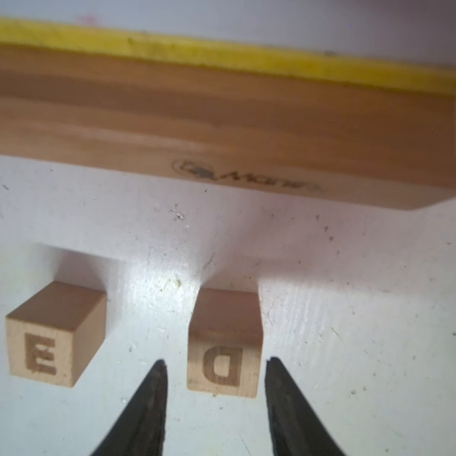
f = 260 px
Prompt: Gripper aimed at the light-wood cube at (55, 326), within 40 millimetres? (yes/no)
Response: No

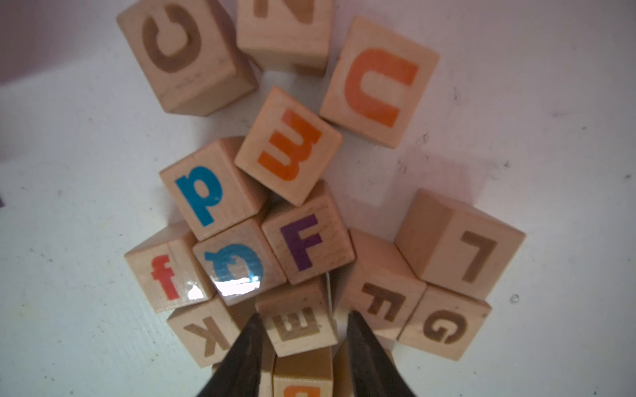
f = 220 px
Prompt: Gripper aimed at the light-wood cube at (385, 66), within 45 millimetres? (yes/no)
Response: No

